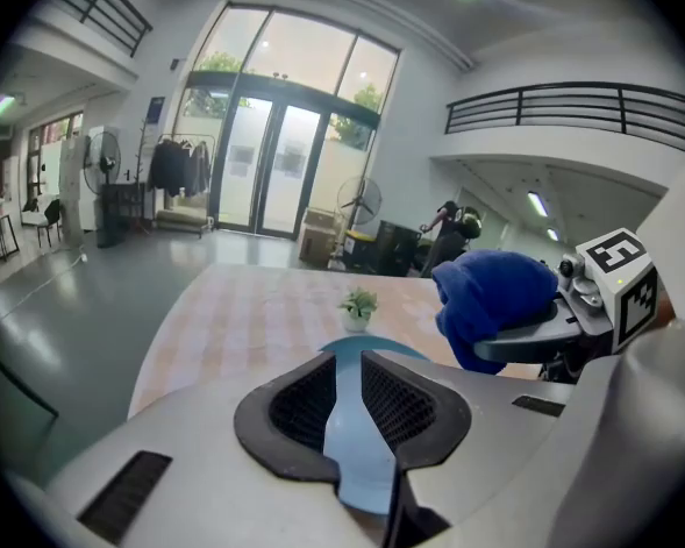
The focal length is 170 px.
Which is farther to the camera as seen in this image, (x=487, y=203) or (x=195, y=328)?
(x=487, y=203)

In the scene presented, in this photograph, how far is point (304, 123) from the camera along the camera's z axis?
240.0 centimetres

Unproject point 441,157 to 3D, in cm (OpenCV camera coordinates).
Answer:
(194.9, -228.6, 278.2)

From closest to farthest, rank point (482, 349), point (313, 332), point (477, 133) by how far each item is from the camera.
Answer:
point (482, 349) < point (313, 332) < point (477, 133)

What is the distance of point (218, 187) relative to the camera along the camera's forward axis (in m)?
2.484

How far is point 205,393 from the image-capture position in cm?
16.4

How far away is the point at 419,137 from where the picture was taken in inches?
108.30

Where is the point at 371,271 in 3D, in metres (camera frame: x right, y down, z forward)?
(0.498, -0.038, 2.982)

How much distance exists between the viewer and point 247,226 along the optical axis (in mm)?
2954

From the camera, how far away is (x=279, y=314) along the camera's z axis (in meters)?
0.344

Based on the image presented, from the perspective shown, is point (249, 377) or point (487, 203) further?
point (487, 203)

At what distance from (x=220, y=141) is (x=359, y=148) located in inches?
96.98

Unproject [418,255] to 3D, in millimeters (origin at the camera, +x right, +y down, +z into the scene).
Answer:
(1301, -315, 2875)

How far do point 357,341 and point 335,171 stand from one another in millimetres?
3324

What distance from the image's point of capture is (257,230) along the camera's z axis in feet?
10.016

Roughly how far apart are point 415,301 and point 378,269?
246.4cm

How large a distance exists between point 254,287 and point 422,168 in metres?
3.928

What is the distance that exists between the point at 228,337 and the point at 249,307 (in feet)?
0.290

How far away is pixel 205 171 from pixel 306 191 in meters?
1.711

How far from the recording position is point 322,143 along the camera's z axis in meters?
2.630

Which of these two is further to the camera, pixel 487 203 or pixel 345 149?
pixel 487 203

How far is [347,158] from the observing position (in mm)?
2881

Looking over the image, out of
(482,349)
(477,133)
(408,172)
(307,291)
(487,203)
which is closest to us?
(482,349)
